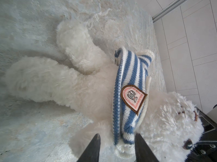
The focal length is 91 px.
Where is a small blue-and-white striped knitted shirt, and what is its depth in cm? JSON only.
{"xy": [130, 70], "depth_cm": 14.2}
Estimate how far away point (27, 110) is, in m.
0.16
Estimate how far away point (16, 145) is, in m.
0.14
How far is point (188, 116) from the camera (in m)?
0.12
